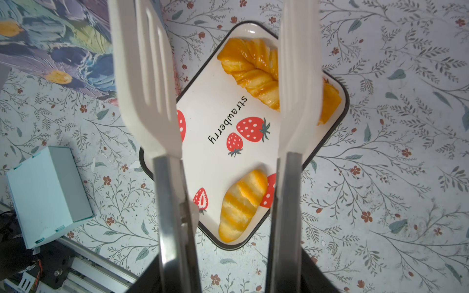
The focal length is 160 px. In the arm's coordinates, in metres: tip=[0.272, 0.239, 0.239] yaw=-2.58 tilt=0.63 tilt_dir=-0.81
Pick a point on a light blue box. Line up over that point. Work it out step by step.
Light blue box: pixel (48, 193)
Where the gripper would land: (247, 191)
Offset right in the image ≈ -0.374 m
Offset up in the image ≈ -0.005 m
Image right, in the arm's axes = (cos(yaw), sin(yaw)) = (cos(-2.58), sin(-2.58)) = (-0.846, -0.533)
Image up, in the arm's axes = (-sin(yaw), cos(yaw)) = (0.533, -0.846)
Move = offset right × image right + offset up × image up = -0.374 × (-0.846, -0.533) + (-0.005) × (0.533, -0.846) = (0.314, 0.204) m
Target = tip + move = (0.272, 0.239) + (0.314, 0.204) = (0.586, 0.443) m
Length of the move = √(0.314² + 0.204²) = 0.374 m
Lined up before the move (within 0.02 m)? 0.374 ≥ 0.02, so no
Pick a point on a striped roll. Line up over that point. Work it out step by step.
Striped roll: pixel (241, 203)
Where the gripper would land: (247, 191)
Offset right in the image ≈ -0.009 m
Offset up in the image ≈ -0.017 m
Image right, in the arm's axes = (cos(yaw), sin(yaw)) = (cos(-2.58), sin(-2.58)) = (-0.846, -0.533)
Image up, in the arm's axes = (-sin(yaw), cos(yaw)) = (0.533, -0.846)
Move = offset right × image right + offset up × image up = -0.009 × (-0.846, -0.533) + (-0.017) × (0.533, -0.846) = (-0.001, 0.019) m
Target = tip + move = (0.272, 0.239) + (-0.001, 0.019) = (0.271, 0.258) m
Length of the move = √((-0.001)² + 0.019²) = 0.019 m
Lined up before the move (within 0.02 m)? 0.019 < 0.02, so yes
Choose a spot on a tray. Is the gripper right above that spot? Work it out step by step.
Tray: pixel (215, 121)
Where the gripper would land: (247, 191)
Offset right in the image ≈ -0.061 m
Offset up in the image ≈ 0.125 m
Image right, in the arm's axes = (cos(yaw), sin(yaw)) = (cos(-2.58), sin(-2.58)) = (-0.846, -0.533)
Image up, in the arm's axes = (-sin(yaw), cos(yaw)) = (0.533, -0.846)
Move = offset right × image right + offset up × image up = -0.061 × (-0.846, -0.533) + 0.125 × (0.533, -0.846) = (0.118, -0.073) m
Target = tip + move = (0.272, 0.239) + (0.118, -0.073) = (0.390, 0.166) m
Length of the move = √(0.118² + (-0.073)²) = 0.139 m
Lined up (within 0.02 m)? 0.139 ≥ 0.02, so no
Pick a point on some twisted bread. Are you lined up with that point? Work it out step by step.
Twisted bread: pixel (253, 68)
Where the gripper would land: (247, 191)
Offset right in the image ≈ 0.016 m
Offset up in the image ≈ 0.204 m
Image right, in the arm's axes = (cos(yaw), sin(yaw)) = (cos(-2.58), sin(-2.58)) = (-0.846, -0.533)
Image up, in the arm's axes = (-sin(yaw), cos(yaw)) = (0.533, -0.846)
Move = offset right × image right + offset up × image up = 0.016 × (-0.846, -0.533) + 0.204 × (0.533, -0.846) = (0.095, -0.181) m
Target = tip + move = (0.272, 0.239) + (0.095, -0.181) = (0.367, 0.058) m
Length of the move = √(0.095² + (-0.181)²) = 0.204 m
Lined up (within 0.02 m)? 0.204 ≥ 0.02, so no
